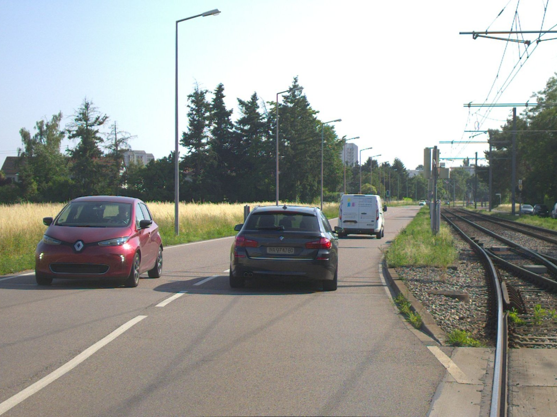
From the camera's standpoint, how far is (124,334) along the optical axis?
1299cm

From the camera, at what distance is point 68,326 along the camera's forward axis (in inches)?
538

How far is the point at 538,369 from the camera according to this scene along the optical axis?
1085cm

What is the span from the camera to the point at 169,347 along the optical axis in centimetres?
1202

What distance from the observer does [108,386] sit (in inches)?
367

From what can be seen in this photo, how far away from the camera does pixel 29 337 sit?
1258 cm

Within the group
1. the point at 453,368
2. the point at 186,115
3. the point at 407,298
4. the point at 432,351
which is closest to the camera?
the point at 453,368

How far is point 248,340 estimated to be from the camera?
12.8 meters

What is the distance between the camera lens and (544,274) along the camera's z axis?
28.4 m

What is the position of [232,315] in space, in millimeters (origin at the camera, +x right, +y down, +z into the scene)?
(-605, 1413, 15786)

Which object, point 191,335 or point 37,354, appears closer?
point 37,354

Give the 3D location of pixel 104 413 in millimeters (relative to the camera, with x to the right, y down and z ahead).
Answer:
(-1207, 1416, 8300)

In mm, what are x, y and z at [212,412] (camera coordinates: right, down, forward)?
(-461, 1414, 8324)

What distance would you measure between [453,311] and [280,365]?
688cm

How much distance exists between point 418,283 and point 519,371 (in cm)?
1150

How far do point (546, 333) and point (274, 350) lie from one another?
543cm

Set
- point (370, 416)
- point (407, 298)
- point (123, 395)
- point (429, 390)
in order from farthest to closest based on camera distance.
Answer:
point (407, 298), point (429, 390), point (123, 395), point (370, 416)

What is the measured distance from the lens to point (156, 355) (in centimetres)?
1145

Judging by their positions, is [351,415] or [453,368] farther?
[453,368]

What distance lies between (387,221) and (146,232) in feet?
106

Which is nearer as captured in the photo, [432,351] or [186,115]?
[432,351]

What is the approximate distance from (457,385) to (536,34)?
20915 millimetres

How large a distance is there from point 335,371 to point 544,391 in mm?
1860
